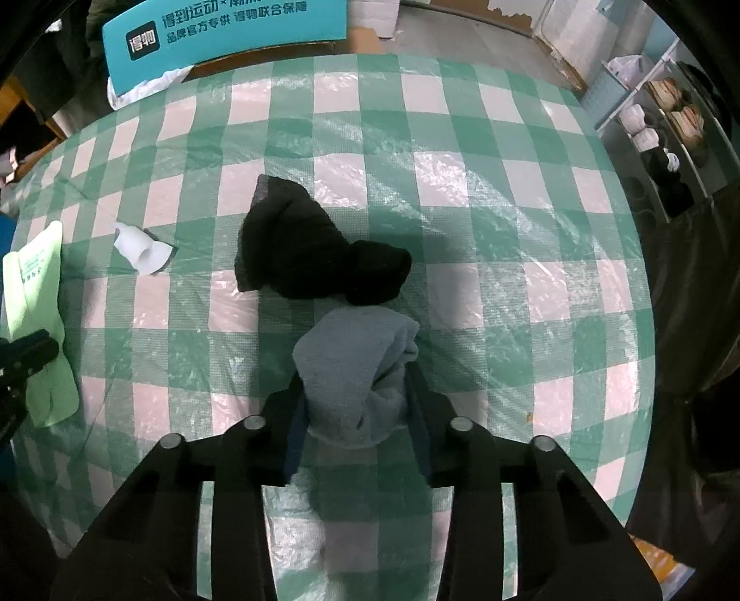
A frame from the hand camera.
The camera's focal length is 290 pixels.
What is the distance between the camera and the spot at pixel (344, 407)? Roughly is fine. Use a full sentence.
The spot at pixel (344, 407) sits 9 cm from the camera.
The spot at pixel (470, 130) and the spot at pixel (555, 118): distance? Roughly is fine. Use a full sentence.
As the crow flies, the spot at pixel (470, 130) to the spot at pixel (555, 118) is 9 cm.
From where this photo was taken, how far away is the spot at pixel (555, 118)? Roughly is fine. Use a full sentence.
From where the picture was taken, the spot at pixel (555, 118) is about 15 cm away.
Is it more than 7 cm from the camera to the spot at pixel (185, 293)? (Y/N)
Y.
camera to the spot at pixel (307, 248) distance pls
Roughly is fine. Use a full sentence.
In this image, the depth of the spot at pixel (307, 248) is roughly 11 cm.
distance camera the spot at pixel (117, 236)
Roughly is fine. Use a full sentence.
In camera coordinates, the spot at pixel (117, 236) has a depth of 15 cm.
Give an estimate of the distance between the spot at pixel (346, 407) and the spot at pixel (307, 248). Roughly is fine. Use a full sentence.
The 3D distance between the spot at pixel (346, 407) and the spot at pixel (307, 248) comes to 6 cm.
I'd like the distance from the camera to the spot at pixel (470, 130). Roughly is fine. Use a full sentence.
The distance between the lens and the spot at pixel (470, 130) is 15 cm.
